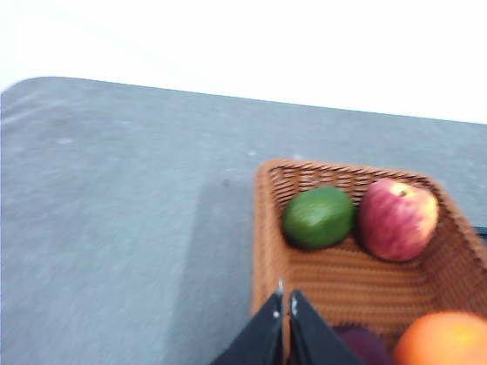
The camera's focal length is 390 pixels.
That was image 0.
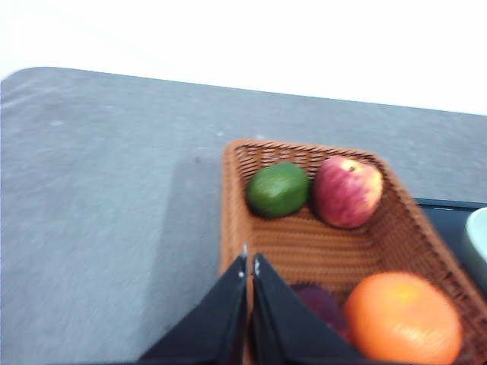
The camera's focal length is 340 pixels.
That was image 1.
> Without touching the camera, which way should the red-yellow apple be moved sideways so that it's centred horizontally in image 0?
left
